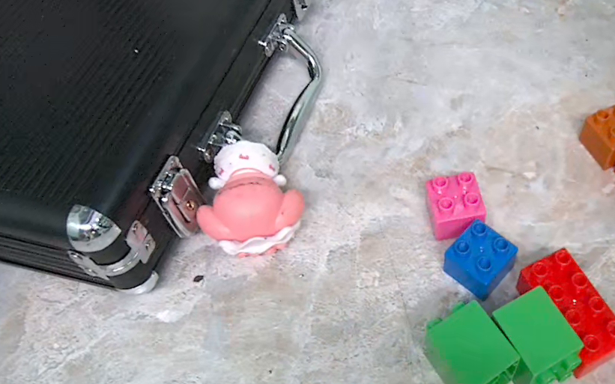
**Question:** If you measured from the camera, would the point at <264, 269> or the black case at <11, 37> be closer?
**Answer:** the point at <264, 269>

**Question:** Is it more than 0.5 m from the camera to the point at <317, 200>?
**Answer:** no

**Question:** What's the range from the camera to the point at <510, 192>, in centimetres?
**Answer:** 32.3 cm

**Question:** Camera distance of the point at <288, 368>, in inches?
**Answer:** 11.0 in

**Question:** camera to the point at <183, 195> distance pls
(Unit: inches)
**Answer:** 12.6 in

